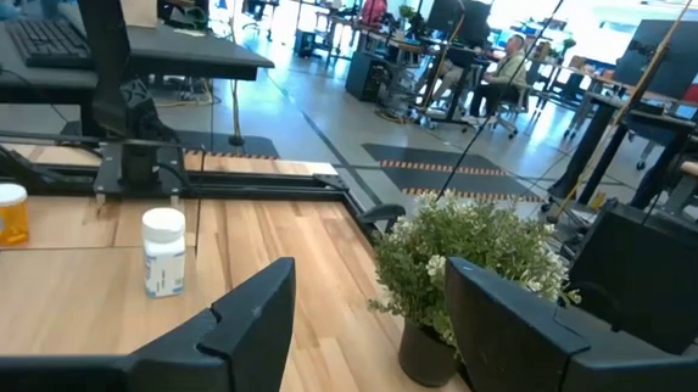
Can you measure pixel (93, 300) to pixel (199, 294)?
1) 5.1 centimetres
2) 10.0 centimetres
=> 2
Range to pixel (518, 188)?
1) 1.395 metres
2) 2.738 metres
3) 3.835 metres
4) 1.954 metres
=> 3
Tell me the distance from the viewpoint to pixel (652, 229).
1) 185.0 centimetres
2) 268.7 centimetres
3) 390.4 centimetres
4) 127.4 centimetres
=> 1
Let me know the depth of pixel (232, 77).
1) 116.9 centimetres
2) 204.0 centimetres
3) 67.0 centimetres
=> 1
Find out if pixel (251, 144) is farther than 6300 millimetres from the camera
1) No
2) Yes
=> 1
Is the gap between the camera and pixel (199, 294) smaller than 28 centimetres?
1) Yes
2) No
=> 2
